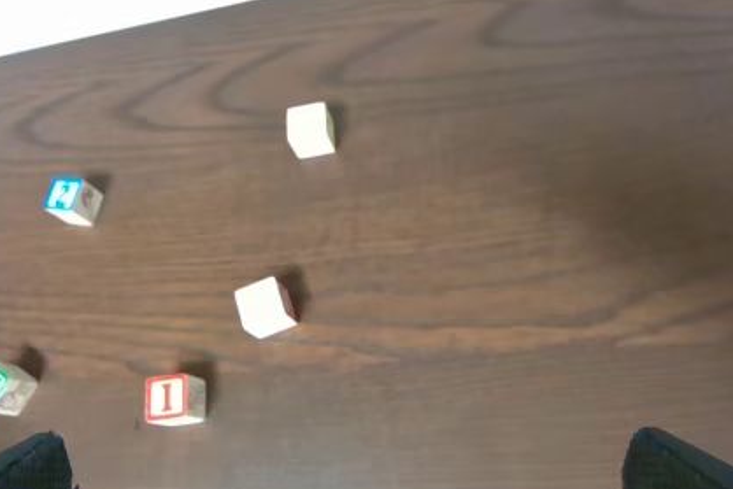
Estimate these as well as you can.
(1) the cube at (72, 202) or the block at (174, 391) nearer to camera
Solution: The block.
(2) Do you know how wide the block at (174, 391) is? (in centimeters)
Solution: 4.0 cm.
